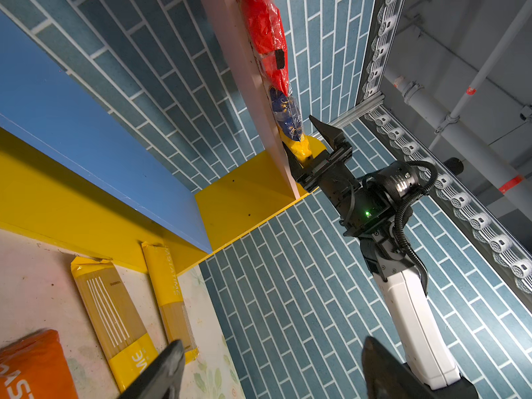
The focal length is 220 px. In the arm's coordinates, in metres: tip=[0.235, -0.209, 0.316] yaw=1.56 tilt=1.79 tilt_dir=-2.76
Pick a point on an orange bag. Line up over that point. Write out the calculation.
Orange bag: pixel (26, 370)
Spot straight below the gripper: below the picture
Offset right in the picture ~ -0.041 m
Offset up in the picture ~ 0.136 m
Picture right, in the arm's axes = (cos(yaw), sin(yaw)) = (cos(1.56), sin(1.56)) = (0.011, 1.000)
Picture up, in the arm's axes = (-sin(yaw), cos(yaw)) = (-1.000, 0.011)
Move = offset right * picture right + offset up * picture up = -0.041 * (0.011, 1.000) + 0.136 * (-1.000, 0.011) = (-0.136, -0.040) m
New position = tip + move = (0.235, -0.209) + (-0.136, -0.040) = (0.099, -0.249) m
Length of the move = sqrt((-0.136)**2 + (-0.040)**2) = 0.142 m
Lined up before the move (within 0.02 m)? 0.142 >= 0.02, so no
